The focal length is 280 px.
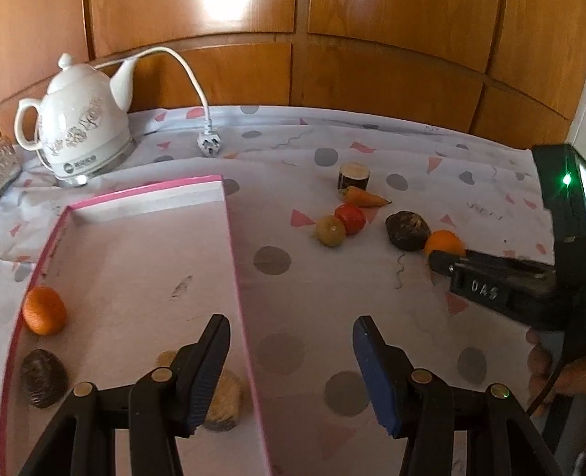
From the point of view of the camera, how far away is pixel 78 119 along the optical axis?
0.27 metres

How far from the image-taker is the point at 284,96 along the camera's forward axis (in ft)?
1.48

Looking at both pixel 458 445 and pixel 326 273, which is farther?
pixel 326 273

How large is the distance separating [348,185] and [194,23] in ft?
1.22

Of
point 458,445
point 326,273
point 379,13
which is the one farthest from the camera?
point 379,13

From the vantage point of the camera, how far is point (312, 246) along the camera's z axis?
251mm

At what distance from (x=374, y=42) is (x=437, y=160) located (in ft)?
0.77

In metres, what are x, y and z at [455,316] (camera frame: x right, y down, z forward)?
(0.140, 0.067, 0.204)

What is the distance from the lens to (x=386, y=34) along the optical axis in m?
0.37

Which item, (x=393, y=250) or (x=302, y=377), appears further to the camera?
(x=393, y=250)

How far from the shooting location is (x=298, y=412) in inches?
5.76

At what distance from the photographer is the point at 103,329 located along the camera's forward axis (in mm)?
170

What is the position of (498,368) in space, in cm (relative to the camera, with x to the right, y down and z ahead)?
(16.9, 10.5, 16.5)

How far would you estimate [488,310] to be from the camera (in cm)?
20.9

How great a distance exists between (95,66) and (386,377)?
61.4 cm

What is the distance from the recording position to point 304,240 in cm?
25.5

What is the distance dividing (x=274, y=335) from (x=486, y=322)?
18.8 cm

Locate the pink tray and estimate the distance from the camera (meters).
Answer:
(186, 255), 0.230 meters
